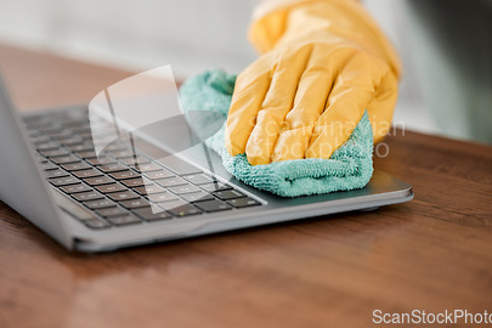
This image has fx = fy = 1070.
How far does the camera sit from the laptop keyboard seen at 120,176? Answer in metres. 0.763 metres.
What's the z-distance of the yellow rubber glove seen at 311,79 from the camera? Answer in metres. 0.824 metres.
